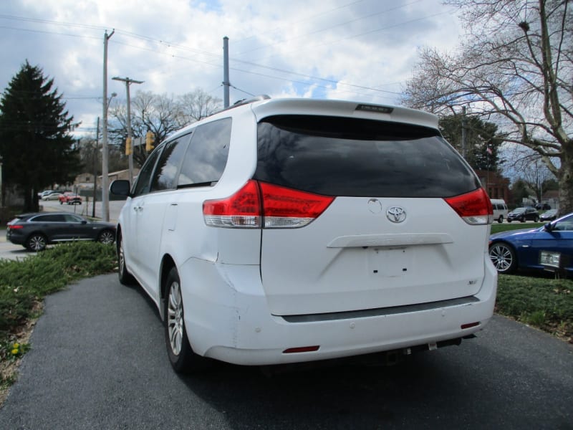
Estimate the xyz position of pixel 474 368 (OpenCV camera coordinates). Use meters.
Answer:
(1.45, 1.18, 3.34)

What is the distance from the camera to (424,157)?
2850mm

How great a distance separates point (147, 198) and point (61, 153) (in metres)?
44.4

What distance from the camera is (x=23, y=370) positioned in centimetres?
323

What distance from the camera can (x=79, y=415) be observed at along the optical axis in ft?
8.53

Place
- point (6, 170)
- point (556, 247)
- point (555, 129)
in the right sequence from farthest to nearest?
point (6, 170) > point (555, 129) > point (556, 247)

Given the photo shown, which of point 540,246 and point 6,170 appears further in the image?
point 6,170

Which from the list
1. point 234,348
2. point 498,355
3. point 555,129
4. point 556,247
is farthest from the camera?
point 555,129

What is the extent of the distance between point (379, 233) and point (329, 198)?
1.18 feet

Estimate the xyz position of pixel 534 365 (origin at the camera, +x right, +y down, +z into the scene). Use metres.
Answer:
(1.95, 1.18, 3.41)

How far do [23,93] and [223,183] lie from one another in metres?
48.0

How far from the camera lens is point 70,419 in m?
2.55

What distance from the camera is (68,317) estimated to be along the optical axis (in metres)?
4.63

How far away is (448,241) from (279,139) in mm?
1220

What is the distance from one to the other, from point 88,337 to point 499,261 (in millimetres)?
6855

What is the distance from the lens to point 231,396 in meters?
2.84

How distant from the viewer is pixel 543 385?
10.0 feet

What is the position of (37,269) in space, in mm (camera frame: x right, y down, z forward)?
(-3764, 818, 6562)

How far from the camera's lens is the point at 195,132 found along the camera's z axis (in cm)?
353

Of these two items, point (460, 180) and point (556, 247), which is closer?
point (460, 180)

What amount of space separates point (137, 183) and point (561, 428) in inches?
185

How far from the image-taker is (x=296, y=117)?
2.59 metres
